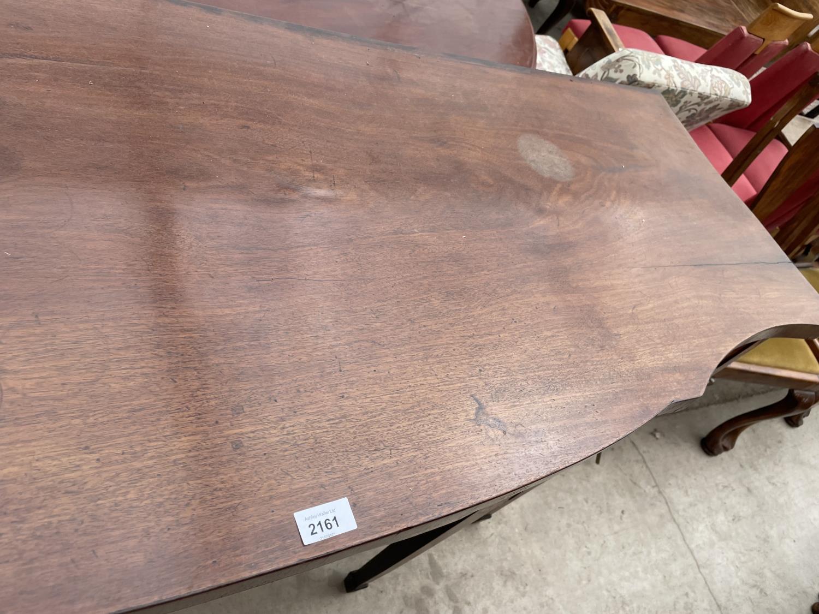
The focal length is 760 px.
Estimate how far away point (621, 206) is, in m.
1.473
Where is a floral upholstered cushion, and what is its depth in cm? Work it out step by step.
Position in the image: (676, 83)
Edges: (594, 62), (750, 101)
Span in the image = √((750 − 594)² + (101 − 62)²) = 161 px
True span ≈ 44.1 cm
Distance from the camera = focal length × true span ÷ span in the image = 760 × 44.1 ÷ 161 = 208.2 cm
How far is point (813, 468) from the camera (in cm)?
236.2
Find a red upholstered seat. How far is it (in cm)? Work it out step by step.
Position in the image: (622, 33)
Edges: (568, 22), (659, 46)
Span in the image = √((659 − 568)² + (46 − 22)²) = 94 px
True span ≈ 35.7 cm
Distance from the camera = focal length × true span ÷ span in the image = 760 × 35.7 ÷ 94 = 288.6 cm
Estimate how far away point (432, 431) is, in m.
1.130
